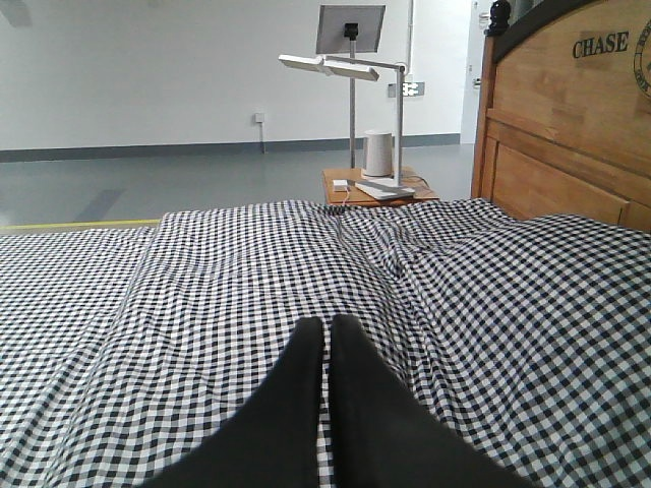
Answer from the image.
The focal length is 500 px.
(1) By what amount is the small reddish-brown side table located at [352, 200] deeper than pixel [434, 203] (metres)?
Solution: 0.25 m behind.
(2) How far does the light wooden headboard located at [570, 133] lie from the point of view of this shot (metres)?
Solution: It's about 1.09 m away.
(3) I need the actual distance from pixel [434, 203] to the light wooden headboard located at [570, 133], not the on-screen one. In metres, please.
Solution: Roughly 0.53 m.
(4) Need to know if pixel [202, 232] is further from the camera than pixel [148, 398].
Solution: yes
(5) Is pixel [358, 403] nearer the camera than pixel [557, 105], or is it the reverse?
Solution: pixel [358, 403]
